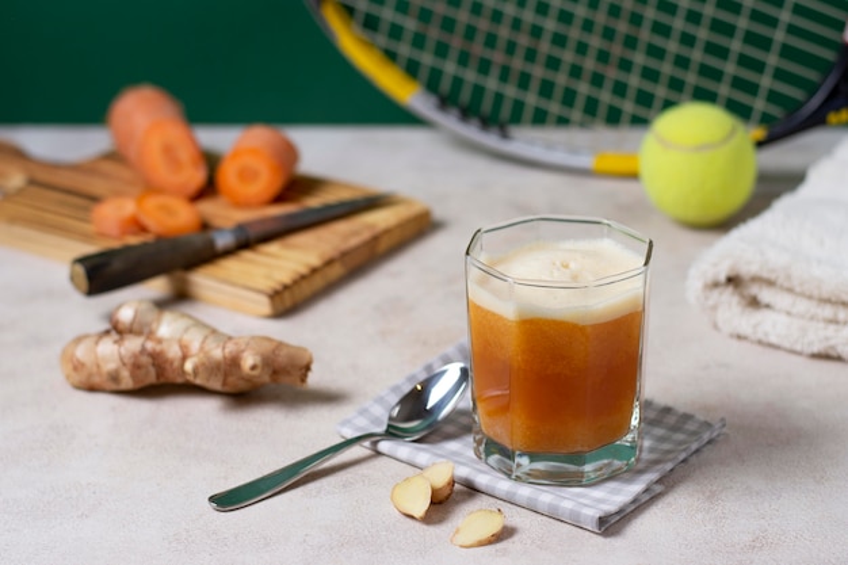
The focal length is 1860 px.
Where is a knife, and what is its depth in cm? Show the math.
Pixel: (198, 247)
Endpoints: (71, 279), (388, 195)
Size in the image = √((388 - 71)² + (279 - 195)²) = 328 px
Real size ≈ 16.6 cm
Depth = focal length · real size / size in the image = 1860 · 16.6 / 328 = 94.1 cm
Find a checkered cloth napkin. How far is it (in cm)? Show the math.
Pixel: (549, 501)
Endpoints: (337, 428), (714, 436)
Size in the image = √((714 - 337)² + (436 - 428)²) = 377 px
Real size ≈ 15.7 cm
Depth = focal length · real size / size in the image = 1860 · 15.7 / 377 = 77.5 cm
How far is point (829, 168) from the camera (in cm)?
96.9
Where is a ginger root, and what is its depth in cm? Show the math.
Pixel: (178, 355)
Endpoints: (64, 350), (310, 363)
Size in the image = √((310 - 64)² + (363 - 350)²) = 246 px
Real size ≈ 11.1 cm
Depth = focal length · real size / size in the image = 1860 · 11.1 / 246 = 83.9 cm
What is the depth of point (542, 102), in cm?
124.3
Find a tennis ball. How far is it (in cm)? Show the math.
Pixel: (698, 164)
Endpoints: (677, 106), (717, 224)
Size in the image = √((717 - 677)² + (224 - 106)²) = 125 px
Real size ≈ 6.7 cm
Depth = focal length · real size / size in the image = 1860 · 6.7 / 125 = 99.7 cm
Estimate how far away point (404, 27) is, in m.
1.227
